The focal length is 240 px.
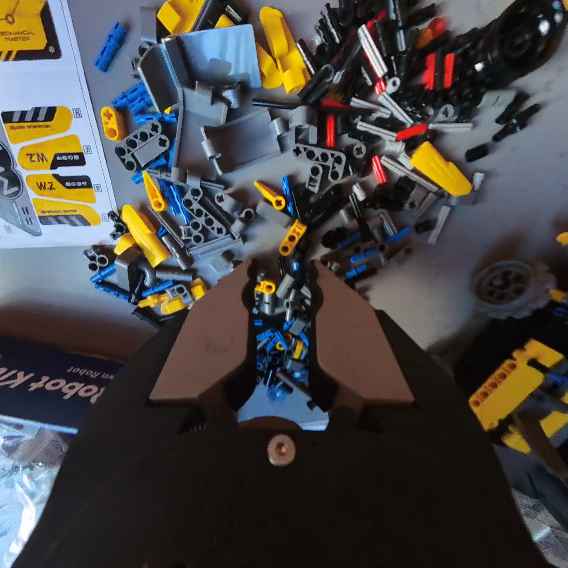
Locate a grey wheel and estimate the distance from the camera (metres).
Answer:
(504, 287), 0.142 metres

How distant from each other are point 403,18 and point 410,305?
0.521 feet

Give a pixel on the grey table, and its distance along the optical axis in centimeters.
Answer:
(40, 276), 16.5 centimeters

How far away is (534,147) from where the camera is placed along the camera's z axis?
14.0 cm

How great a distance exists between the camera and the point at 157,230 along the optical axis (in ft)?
0.510

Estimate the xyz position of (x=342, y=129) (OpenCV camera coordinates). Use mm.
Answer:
(32, -86, 132)

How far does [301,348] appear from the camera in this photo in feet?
0.577

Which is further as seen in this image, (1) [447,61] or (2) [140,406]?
(1) [447,61]

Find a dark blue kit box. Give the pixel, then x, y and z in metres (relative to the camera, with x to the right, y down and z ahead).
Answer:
(52, 384), at (-0.142, 0.062, 0.146)

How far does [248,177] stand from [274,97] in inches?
1.75

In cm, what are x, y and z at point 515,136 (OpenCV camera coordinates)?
(13.5, -8.6, 13.8)

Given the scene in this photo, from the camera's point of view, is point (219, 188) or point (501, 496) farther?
point (219, 188)

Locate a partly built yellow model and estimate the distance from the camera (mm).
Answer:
(516,396), 150 mm

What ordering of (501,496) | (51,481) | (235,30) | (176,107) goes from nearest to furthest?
(501,496)
(235,30)
(176,107)
(51,481)

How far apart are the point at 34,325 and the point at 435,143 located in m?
0.299

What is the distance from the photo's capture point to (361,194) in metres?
0.143

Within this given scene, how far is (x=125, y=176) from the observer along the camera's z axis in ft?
0.478

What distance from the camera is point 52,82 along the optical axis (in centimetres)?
13.0

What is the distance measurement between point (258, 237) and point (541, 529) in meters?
2.321

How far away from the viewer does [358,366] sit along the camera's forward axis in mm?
72

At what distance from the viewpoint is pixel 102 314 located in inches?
6.87

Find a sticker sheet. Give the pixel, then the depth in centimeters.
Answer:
(46, 147), 14.0 centimeters
